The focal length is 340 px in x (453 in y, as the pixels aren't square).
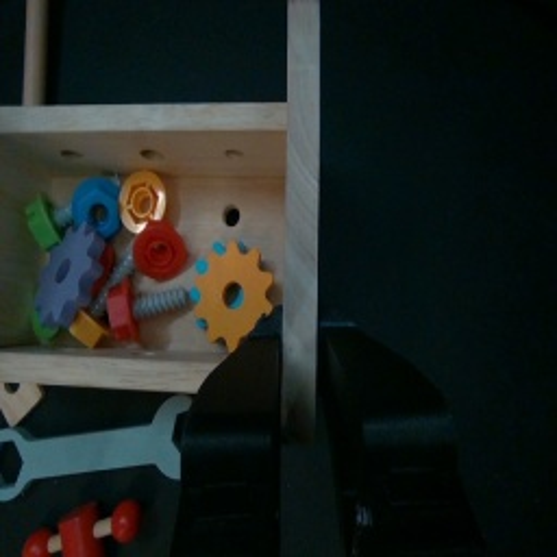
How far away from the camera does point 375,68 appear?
23.0cm

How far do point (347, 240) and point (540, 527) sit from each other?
16.8 centimetres

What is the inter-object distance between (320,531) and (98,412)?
0.15m

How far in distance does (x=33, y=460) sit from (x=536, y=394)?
1.040 feet

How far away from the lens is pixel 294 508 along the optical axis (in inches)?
8.38

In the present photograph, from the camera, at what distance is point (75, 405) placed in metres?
0.23

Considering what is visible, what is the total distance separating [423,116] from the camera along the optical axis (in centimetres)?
22.4

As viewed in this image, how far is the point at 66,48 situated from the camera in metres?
0.24

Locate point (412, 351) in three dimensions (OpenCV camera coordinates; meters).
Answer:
(0.081, 0.035, 0.210)

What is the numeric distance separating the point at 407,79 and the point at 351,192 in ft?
0.23

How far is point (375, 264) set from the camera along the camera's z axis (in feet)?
0.71

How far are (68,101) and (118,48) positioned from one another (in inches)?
1.76

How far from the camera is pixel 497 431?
0.20 metres

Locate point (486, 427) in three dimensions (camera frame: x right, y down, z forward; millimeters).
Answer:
(124, 68, 204)

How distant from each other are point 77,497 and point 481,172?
0.31m

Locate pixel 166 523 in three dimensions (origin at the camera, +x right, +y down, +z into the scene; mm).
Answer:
(-73, 118, 217)

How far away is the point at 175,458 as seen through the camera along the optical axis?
216mm

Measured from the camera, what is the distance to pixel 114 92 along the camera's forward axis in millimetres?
239
